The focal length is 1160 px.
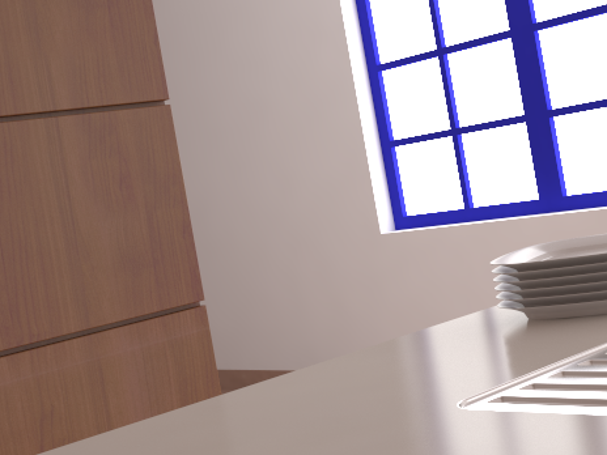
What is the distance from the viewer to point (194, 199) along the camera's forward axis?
6023mm

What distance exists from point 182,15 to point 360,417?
16.6ft

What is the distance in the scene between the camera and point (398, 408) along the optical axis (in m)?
1.00

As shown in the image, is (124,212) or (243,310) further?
(243,310)

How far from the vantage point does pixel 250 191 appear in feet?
18.6

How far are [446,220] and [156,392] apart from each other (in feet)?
9.40

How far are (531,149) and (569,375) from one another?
3.56 meters

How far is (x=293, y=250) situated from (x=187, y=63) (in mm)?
1153

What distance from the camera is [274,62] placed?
17.7 ft

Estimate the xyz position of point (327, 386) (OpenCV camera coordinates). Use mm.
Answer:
(24, 158, 1159)

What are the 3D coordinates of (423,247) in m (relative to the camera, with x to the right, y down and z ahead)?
(0.50, 0.08, 4.89)

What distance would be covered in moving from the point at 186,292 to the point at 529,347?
1.17 meters

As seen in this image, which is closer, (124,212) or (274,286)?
(124,212)

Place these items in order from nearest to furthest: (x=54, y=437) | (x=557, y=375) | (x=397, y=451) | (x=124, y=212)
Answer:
(x=397, y=451) → (x=557, y=375) → (x=54, y=437) → (x=124, y=212)

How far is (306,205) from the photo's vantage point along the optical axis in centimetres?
539

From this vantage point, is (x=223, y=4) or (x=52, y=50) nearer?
(x=52, y=50)

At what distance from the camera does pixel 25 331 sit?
2.03 m

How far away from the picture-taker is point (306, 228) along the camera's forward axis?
541 cm

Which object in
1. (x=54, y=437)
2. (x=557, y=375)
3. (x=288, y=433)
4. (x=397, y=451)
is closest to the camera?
(x=397, y=451)

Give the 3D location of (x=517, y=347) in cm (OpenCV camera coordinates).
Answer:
(22, 12, 119)

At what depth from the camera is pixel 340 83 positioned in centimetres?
509

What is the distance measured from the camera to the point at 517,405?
37.3 inches

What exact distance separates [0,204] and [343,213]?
3.28 metres
